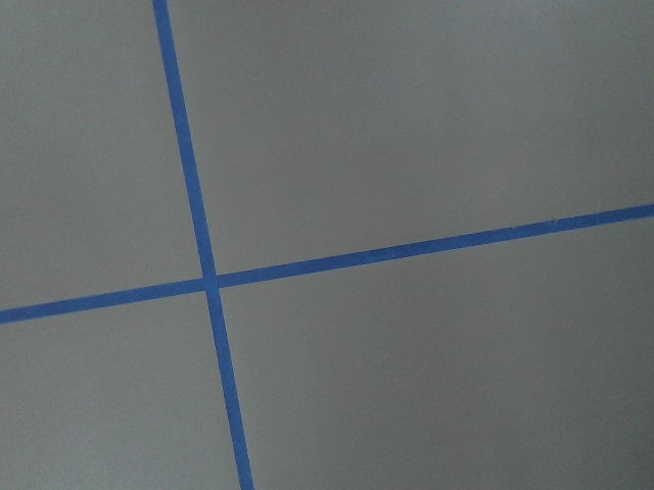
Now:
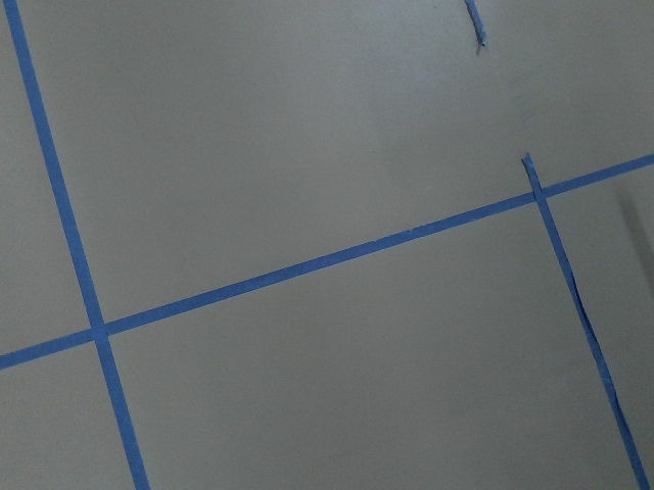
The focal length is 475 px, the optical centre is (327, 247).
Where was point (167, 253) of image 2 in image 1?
[286, 211]
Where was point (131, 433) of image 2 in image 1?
[232, 386]
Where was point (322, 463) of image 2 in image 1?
[414, 447]
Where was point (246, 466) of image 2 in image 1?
[339, 436]
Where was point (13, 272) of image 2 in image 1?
[132, 209]
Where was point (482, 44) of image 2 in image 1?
out of view
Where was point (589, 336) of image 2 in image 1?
out of view
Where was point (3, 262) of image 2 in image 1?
[122, 198]
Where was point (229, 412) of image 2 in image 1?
[329, 382]
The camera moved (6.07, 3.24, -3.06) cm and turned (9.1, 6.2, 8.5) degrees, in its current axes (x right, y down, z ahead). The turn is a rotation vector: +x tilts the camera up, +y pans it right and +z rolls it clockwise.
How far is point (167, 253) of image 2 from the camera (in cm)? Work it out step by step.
Match in image 1: (286, 211)
Lens distortion: small
Without the rotation = (286, 211) rotated by (-9.1, -6.2, -8.5) degrees = (234, 297)
Disparity in x = 234 − 167 = 67 px
Pixels from centre = 234 − 327 = -93 px
Depth = (focal length × move right − pixels from centre × move ahead) ÷ disparity = (475 × 6.07 − (-93) × (-3.06)) ÷ 67 = (2883.25 − 284.58) ÷ 67 = 2598.67 ÷ 67 = 38.8 cm
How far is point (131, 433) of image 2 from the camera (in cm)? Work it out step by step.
Match in image 1: (232, 386)
Lens distortion: small
Without the rotation = (232, 386) rotated by (-9.1, -6.2, -8.5) degrees = (199, 496)
Disparity in x = 199 − 131 = 68 px
Pixels from centre = 199 − 327 = -128 px
Depth = (focal length × move right − pixels from centre × move ahead) ÷ disparity = (475 × 6.07 − (-128) × (-3.06)) ÷ 68 = (2883.25 − 391.68) ÷ 68 = 2491.57 ÷ 68 = 36.6 cm
